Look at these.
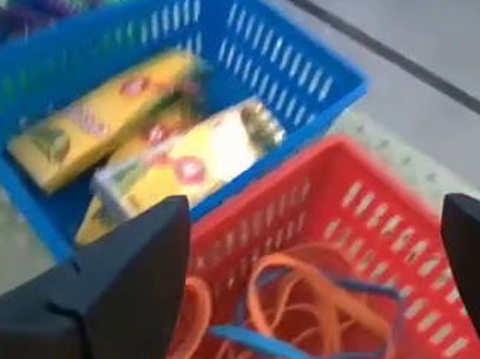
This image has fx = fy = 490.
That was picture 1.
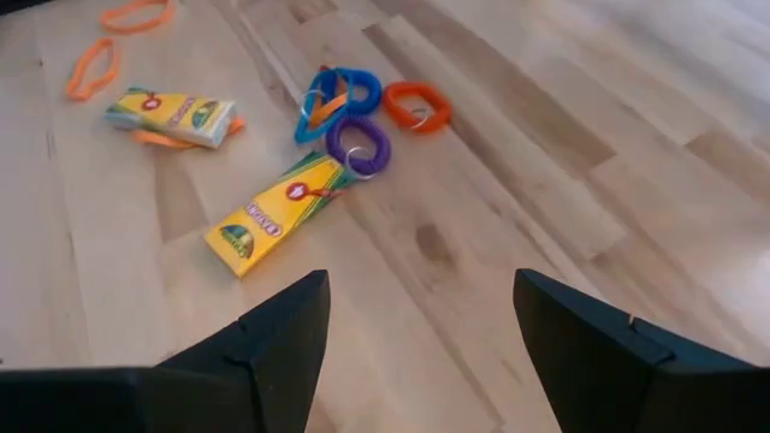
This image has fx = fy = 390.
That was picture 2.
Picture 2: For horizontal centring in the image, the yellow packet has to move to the right.
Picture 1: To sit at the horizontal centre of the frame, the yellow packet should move right.
